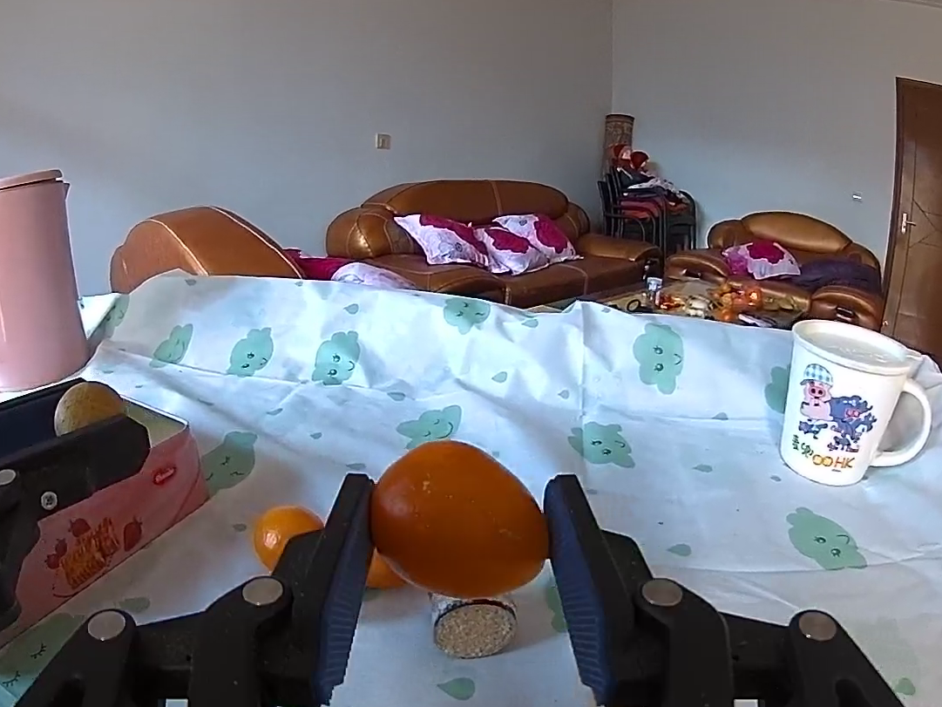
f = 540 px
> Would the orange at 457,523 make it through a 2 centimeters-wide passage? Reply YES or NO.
NO
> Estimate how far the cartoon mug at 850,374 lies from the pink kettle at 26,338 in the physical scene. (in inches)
Around 27 inches, point to point.
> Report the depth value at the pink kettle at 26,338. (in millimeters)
The depth is 408 millimeters.
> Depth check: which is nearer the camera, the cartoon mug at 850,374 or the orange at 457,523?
The orange, I think.
